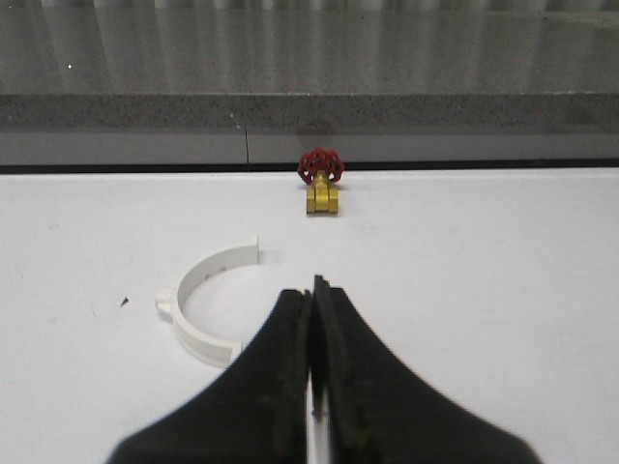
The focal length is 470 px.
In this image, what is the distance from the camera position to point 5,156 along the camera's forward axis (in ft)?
1.881

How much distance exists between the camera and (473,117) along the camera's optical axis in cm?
55.0

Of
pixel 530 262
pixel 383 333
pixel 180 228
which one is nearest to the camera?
pixel 383 333

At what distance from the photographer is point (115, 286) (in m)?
0.401

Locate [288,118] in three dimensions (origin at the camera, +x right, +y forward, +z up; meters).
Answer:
(-0.025, 0.547, 0.106)

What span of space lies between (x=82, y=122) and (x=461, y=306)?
449mm

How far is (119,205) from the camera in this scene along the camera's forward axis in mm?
516

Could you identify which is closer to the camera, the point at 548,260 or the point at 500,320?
the point at 500,320

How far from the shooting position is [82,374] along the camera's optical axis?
32.1 centimetres

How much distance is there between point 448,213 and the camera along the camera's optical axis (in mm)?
501

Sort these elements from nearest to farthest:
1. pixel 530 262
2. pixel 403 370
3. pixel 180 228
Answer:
pixel 403 370 → pixel 530 262 → pixel 180 228

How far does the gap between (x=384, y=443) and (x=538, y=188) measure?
552mm

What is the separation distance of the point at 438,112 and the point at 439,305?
25.6 centimetres

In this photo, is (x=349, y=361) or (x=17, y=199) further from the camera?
(x=17, y=199)

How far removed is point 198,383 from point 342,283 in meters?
0.144

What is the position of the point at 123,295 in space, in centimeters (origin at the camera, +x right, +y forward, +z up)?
(-15.3, 39.1, -7.0)

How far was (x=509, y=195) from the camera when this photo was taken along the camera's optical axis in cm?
53.3

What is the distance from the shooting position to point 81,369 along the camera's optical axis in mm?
325

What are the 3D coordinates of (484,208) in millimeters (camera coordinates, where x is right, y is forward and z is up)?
(186, 510, 2)

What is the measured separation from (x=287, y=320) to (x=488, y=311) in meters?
0.309

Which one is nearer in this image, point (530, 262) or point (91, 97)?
point (530, 262)

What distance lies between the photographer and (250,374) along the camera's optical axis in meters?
0.079

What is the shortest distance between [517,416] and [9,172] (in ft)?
1.961
